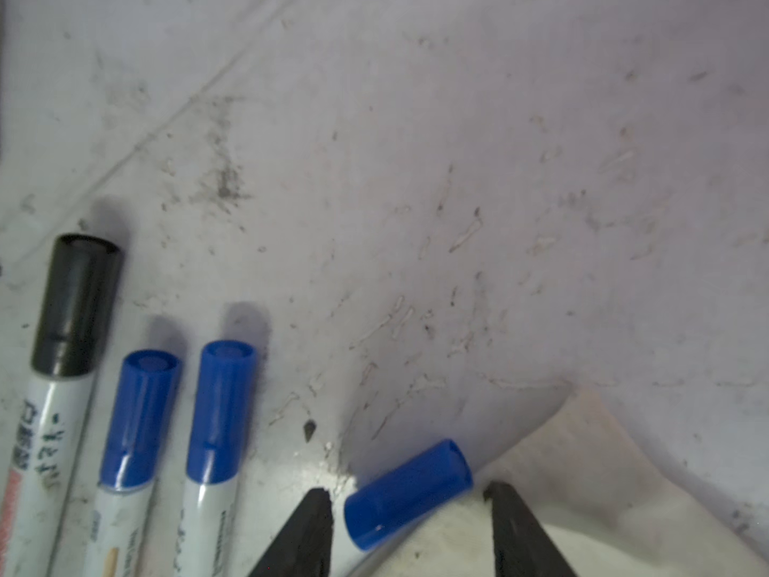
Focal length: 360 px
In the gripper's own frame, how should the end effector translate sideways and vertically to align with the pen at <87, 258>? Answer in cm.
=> Left 7.8 cm, then up 5.6 cm
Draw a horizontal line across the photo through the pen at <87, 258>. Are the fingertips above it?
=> No
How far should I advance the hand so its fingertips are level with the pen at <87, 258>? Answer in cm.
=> 2.3 cm
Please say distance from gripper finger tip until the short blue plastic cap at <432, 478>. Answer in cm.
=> 1.0 cm
